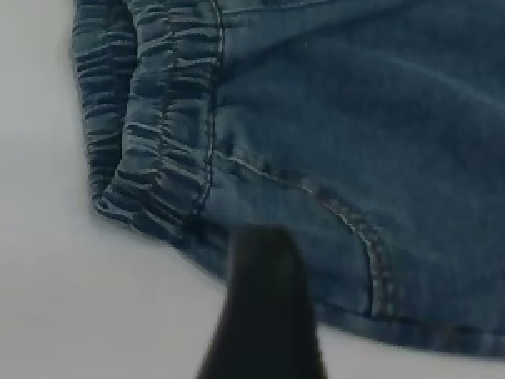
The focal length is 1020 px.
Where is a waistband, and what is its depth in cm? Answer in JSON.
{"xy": [145, 32], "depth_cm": 51.5}
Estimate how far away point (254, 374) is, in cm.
9.2
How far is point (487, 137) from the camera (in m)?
0.495
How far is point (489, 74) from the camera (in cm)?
51.7
